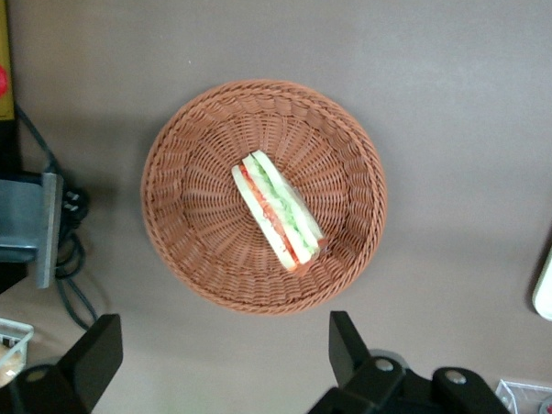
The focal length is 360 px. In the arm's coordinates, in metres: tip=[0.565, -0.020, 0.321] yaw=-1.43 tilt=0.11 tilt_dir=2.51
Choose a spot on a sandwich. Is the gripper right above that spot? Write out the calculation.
Sandwich: pixel (293, 234)
Where the gripper would land: (276, 194)
Error right in the picture: about 0.019 m
Error up in the picture: about -0.034 m
Picture right, in the arm's axes = (cos(yaw), sin(yaw)) = (cos(-1.43), sin(-1.43)) = (0.140, -0.990)
Picture up, in the arm's axes = (-sin(yaw), cos(yaw)) = (0.990, 0.140)
Move = error right * picture right + error up * picture up = 0.019 * (0.140, -0.990) + (-0.034) * (0.990, 0.140) = (-0.031, -0.024) m
New position = tip + move = (0.565, -0.020) + (-0.031, -0.024) = (0.534, -0.044) m
Length of the move = sqrt((-0.031)^2 + (-0.024)^2) = 0.039 m
Lined up (within 0.02 m)? 0.039 >= 0.02, so no
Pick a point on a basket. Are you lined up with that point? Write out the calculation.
Basket: pixel (204, 232)
Where the gripper would land: (276, 194)
Error right in the picture: about -0.104 m
Error up in the picture: about -0.069 m
Picture right, in the arm's axes = (cos(yaw), sin(yaw)) = (cos(-1.43), sin(-1.43)) = (0.140, -0.990)
Picture up, in the arm's axes = (-sin(yaw), cos(yaw)) = (0.990, 0.140)
Move = error right * picture right + error up * picture up = -0.104 * (0.140, -0.990) + (-0.069) * (0.990, 0.140) = (-0.083, 0.093) m
New position = tip + move = (0.565, -0.020) + (-0.083, 0.093) = (0.482, 0.073) m
Length of the move = sqrt((-0.083)^2 + 0.093^2) = 0.125 m
Lined up (within 0.02 m)? 0.125 >= 0.02, so no
